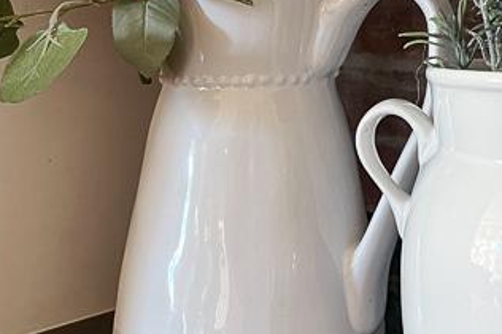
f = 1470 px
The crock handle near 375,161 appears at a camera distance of 846 mm.
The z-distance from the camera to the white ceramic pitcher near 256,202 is 875 mm.
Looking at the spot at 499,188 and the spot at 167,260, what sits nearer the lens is the spot at 499,188.
